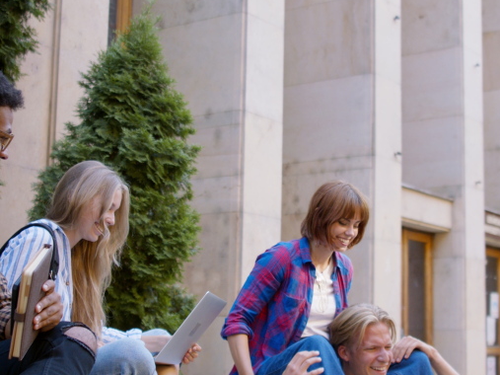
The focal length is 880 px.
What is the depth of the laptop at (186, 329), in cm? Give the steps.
Edges: (218, 296), (164, 364)
Physical size: about 35.9 cm
Size in pixels = sqrt((218 - 164)^2 + (364 - 296)^2) = 87 px
Depth = focal length * physical size / size in pixels = 880 * 35.9 / 87 = 363.1 cm
